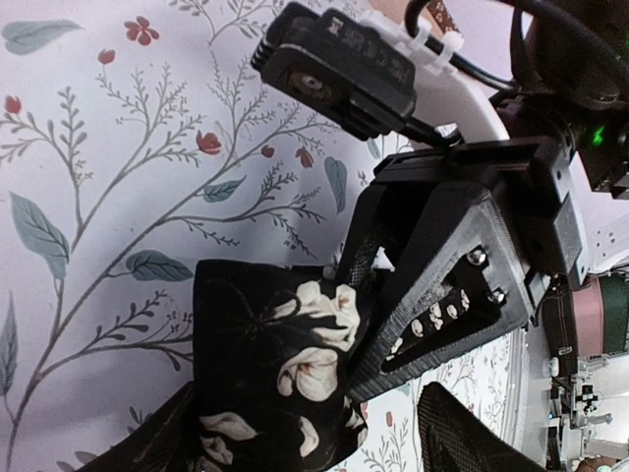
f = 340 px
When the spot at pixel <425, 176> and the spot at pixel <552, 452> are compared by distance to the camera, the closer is the spot at pixel <425, 176>.
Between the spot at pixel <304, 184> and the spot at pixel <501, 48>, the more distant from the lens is the spot at pixel <501, 48>.
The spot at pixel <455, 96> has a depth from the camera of 11.0 cm.
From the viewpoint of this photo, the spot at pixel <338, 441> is 8.4 cm away.
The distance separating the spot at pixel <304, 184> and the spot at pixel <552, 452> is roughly 102.7 cm.
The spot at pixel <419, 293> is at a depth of 10.2 cm.
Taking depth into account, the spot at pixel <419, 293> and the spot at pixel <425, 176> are 4.7 cm apart.
